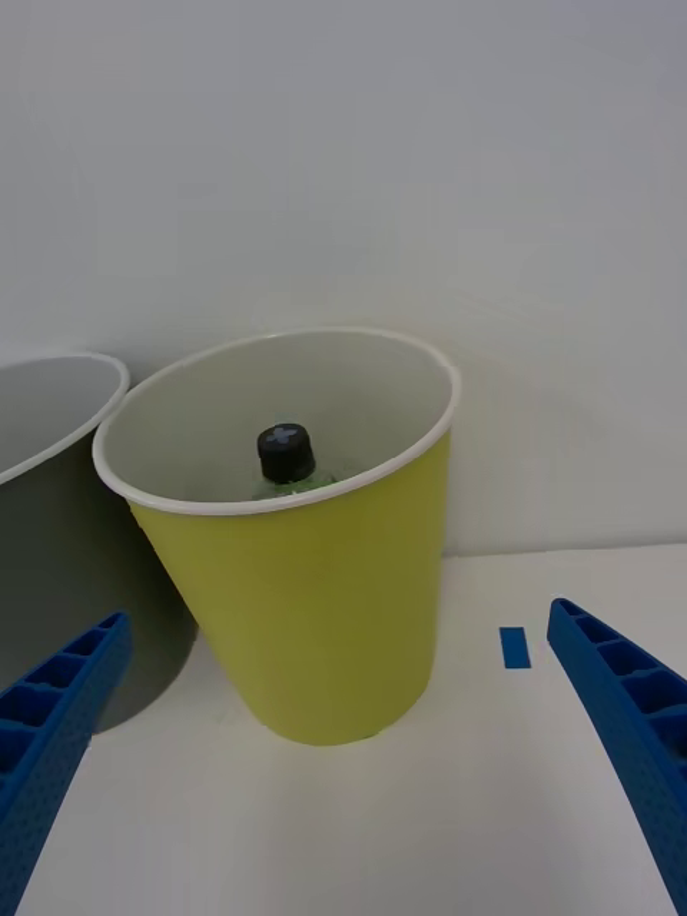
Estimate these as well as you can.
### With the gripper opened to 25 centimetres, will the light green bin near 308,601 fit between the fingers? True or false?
true

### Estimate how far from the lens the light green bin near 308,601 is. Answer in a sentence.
Looking through the camera, the light green bin near 308,601 is about 28.4 centimetres away.

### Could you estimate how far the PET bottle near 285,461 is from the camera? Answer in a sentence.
Measured from the camera, the PET bottle near 285,461 is 30.1 centimetres away.

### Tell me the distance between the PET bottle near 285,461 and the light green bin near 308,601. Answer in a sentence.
The distance separating the PET bottle near 285,461 and the light green bin near 308,601 is roughly 7.4 centimetres.

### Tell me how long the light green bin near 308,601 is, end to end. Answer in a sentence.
The physical length of the light green bin near 308,601 comes to roughly 27.3 centimetres.

